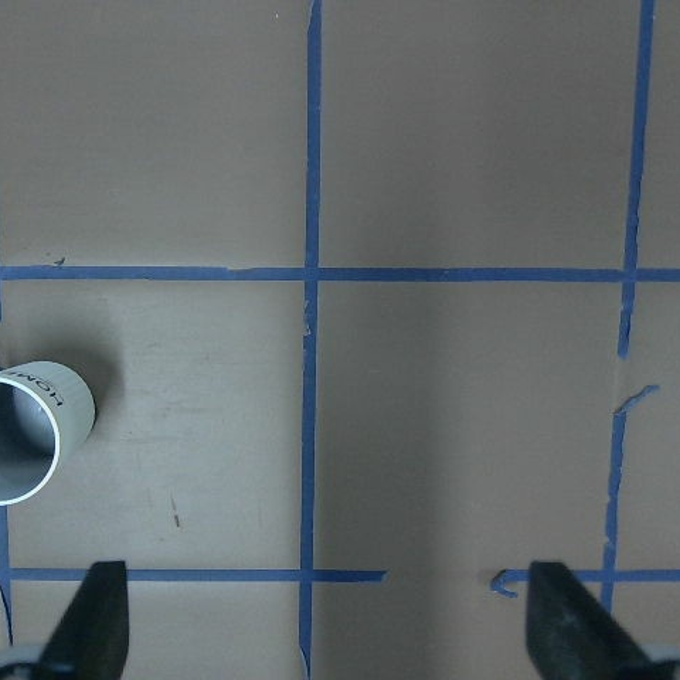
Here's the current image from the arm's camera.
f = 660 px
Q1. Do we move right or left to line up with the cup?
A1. left

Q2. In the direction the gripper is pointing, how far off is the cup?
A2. about 336 mm

